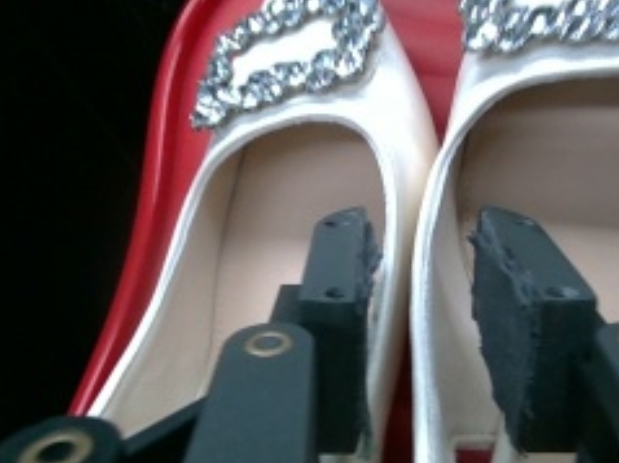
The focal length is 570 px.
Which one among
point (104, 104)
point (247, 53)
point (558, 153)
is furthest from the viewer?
point (104, 104)

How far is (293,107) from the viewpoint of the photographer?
0.466ft

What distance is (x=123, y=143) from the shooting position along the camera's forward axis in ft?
4.127

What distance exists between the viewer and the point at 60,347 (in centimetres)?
123.2

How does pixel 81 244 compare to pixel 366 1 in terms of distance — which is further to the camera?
pixel 81 244

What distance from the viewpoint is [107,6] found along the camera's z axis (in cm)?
114.8

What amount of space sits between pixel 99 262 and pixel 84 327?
0.461ft

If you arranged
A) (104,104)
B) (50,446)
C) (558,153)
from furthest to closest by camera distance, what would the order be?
1. (104,104)
2. (558,153)
3. (50,446)

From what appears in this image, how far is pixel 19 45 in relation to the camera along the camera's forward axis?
1077 mm

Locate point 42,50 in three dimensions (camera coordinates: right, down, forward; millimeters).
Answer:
(-491, -338, 1103)

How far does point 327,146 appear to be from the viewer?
0.165 m

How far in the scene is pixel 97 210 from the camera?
49.34 inches

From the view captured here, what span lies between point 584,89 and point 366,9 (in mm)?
60

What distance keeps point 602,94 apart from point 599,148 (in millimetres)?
15

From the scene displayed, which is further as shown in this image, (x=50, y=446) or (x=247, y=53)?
(x=247, y=53)

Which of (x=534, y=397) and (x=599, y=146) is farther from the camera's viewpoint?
(x=599, y=146)

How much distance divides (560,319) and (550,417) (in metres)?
0.015

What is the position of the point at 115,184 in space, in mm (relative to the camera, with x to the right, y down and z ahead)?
(-414, -101, 1271)

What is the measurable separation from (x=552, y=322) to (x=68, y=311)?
1.293m

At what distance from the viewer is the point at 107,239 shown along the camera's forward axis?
1.283 m

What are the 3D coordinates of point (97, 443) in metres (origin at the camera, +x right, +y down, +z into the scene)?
(-0.022, 0.022, 0.061)

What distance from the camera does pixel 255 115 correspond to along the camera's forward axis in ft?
0.487
